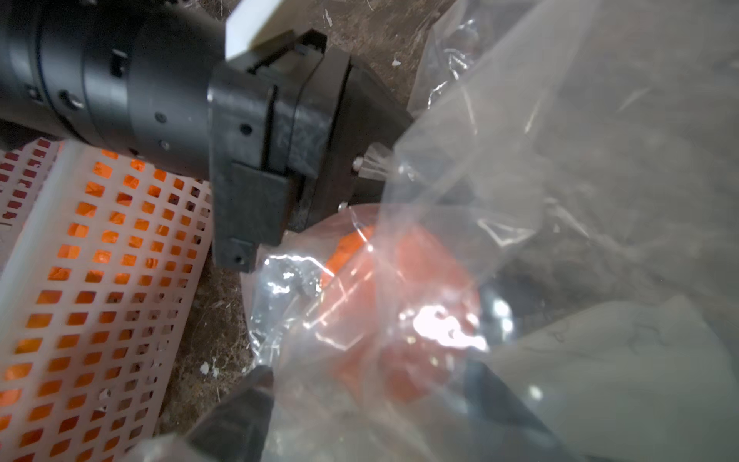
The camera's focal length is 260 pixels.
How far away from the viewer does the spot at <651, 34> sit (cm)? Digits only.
12.3

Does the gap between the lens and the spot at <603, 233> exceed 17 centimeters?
nope

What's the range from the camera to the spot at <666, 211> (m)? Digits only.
0.104

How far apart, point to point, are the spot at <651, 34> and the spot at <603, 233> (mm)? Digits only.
95

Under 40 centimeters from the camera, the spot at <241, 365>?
yep

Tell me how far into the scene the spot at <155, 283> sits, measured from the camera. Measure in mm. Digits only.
173

